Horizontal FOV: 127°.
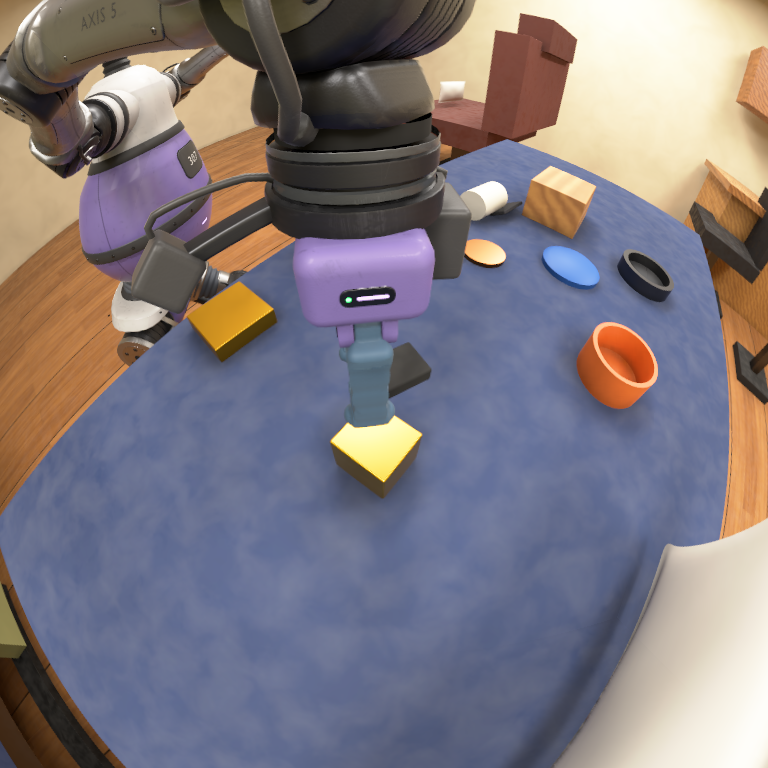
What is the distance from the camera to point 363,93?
0.067 m

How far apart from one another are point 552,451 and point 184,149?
2.957 ft

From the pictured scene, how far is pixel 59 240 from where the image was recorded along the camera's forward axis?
7.420ft

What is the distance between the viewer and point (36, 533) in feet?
0.882

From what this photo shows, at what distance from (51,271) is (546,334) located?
363.2 cm

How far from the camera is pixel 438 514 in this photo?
1.088 feet

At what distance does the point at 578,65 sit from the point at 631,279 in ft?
12.506

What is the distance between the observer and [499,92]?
4.477 ft

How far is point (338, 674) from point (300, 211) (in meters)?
0.353

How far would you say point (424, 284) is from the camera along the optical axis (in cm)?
11.3

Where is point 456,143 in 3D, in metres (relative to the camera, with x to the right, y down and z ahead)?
(0.457, -1.515, 1.776)

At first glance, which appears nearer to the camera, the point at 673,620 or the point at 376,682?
the point at 673,620

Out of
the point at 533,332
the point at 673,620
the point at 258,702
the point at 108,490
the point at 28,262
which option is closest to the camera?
the point at 673,620

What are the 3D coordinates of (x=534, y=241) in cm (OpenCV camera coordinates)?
(30.9, -29.3, 62.2)

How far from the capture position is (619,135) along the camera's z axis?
2408 mm

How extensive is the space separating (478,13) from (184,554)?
4.923 m

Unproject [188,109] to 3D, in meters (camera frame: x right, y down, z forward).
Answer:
(-2.400, -3.369, 2.796)

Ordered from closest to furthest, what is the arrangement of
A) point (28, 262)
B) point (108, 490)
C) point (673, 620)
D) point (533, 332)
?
point (673, 620)
point (108, 490)
point (533, 332)
point (28, 262)

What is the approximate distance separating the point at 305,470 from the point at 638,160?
4.347m

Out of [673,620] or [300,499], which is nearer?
[673,620]

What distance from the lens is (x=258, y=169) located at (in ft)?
8.655

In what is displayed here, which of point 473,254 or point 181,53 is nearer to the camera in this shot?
point 473,254

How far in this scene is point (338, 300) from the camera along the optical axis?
4.45 inches
